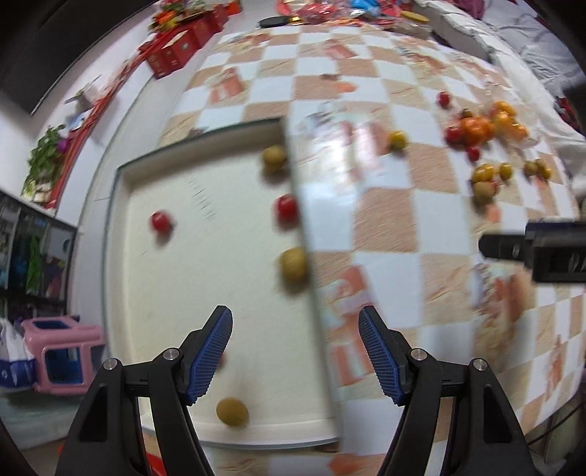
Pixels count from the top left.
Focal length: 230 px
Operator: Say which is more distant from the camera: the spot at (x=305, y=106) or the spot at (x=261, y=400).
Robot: the spot at (x=305, y=106)
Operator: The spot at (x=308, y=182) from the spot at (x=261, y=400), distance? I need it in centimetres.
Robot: approximately 20.6 centimeters
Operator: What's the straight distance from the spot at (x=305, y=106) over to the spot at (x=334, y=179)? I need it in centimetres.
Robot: approximately 11.9 centimeters
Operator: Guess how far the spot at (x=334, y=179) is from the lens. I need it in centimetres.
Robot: approximately 21.1 centimeters
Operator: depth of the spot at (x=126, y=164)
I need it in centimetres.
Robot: approximately 19.8 centimeters
